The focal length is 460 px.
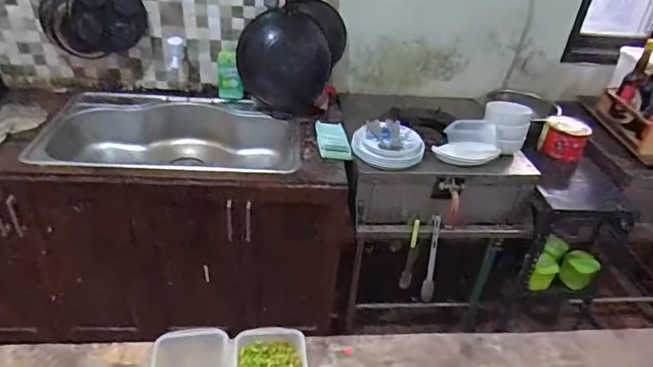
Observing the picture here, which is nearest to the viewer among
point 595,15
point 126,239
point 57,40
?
point 126,239

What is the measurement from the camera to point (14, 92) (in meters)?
1.628

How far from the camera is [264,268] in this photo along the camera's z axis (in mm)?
1426

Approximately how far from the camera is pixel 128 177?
4.576 ft

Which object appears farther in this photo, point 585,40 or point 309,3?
point 585,40

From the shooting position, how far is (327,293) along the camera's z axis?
164.6 cm

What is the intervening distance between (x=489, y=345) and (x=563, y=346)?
0.135 m

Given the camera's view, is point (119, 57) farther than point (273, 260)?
Yes

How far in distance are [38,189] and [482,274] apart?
1.471 m

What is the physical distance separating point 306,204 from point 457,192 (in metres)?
0.470

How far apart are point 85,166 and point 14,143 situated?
0.997 ft

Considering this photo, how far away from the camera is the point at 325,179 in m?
1.402

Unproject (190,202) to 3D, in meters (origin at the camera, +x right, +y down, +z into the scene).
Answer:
(-0.411, 0.056, 1.399)

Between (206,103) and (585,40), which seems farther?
(585,40)

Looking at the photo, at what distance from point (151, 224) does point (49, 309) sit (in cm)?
47.8

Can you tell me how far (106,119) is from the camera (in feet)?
5.431

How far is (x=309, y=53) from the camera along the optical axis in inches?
67.56

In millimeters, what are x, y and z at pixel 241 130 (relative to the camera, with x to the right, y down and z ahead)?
(-343, -215, 1860)

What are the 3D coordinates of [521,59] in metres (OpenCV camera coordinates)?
(0.769, -0.488, 1.823)

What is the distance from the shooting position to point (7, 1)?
1.644 meters

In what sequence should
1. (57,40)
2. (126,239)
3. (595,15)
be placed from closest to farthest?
(126,239), (57,40), (595,15)

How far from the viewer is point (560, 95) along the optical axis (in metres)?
1.855

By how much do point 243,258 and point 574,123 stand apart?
1.208 metres
